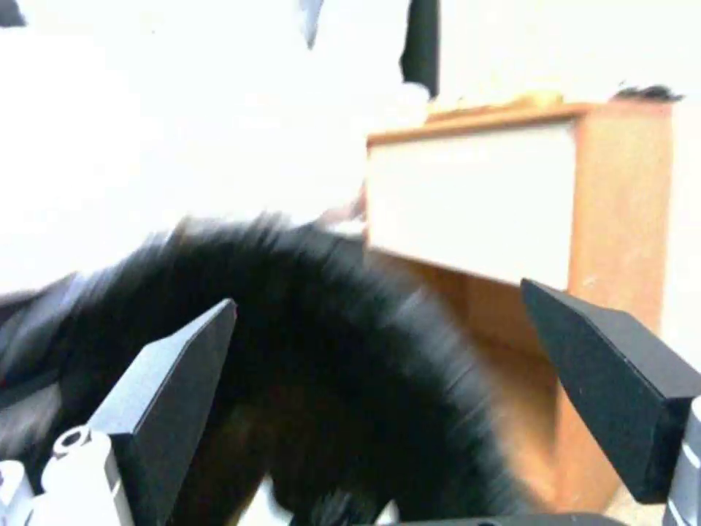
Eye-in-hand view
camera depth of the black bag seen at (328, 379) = 224 millimetres
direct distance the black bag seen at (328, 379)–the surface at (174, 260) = 103 millimetres
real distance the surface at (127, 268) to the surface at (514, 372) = 697 millimetres
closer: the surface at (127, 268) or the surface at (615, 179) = The surface at (127, 268)
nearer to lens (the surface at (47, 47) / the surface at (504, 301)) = The surface at (47, 47)
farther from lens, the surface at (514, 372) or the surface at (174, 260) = The surface at (514, 372)
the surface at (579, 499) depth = 461 millimetres
